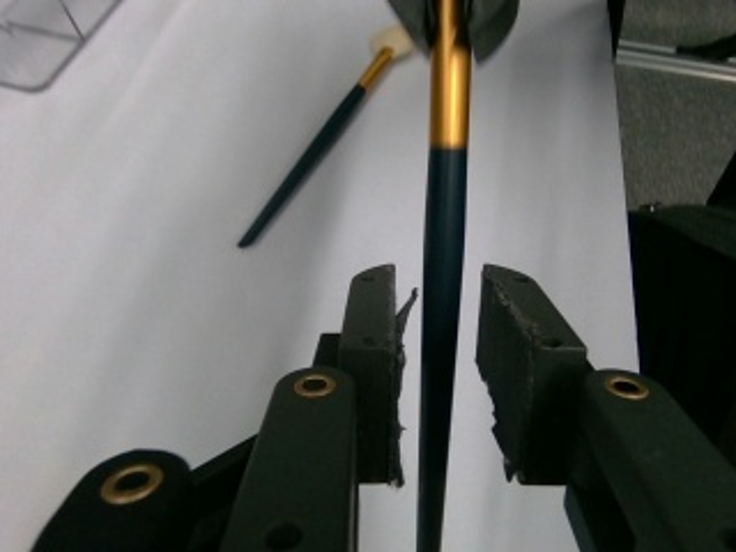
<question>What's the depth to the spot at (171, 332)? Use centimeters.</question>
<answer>approximately 20.8 centimeters</answer>
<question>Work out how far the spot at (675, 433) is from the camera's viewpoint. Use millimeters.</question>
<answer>approximately 59 millimeters</answer>
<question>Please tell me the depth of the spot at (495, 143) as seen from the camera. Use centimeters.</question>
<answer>approximately 25.2 centimeters</answer>
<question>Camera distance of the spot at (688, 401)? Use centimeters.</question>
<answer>approximately 30.2 centimeters</answer>
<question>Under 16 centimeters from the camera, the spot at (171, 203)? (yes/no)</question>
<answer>no</answer>
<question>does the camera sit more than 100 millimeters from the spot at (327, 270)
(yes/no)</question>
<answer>yes</answer>
